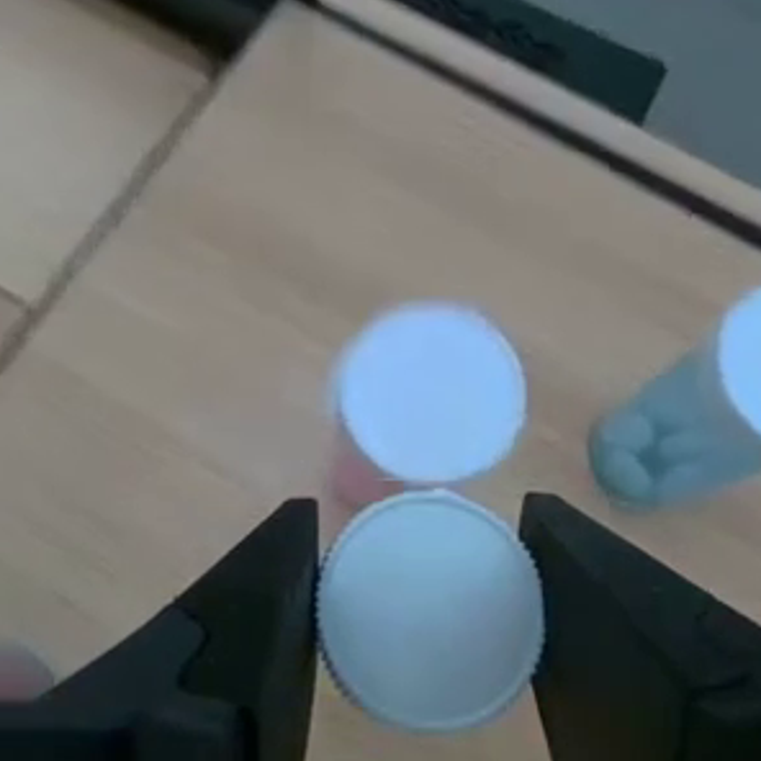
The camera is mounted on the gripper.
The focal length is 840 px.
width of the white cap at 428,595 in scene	2.5 cm
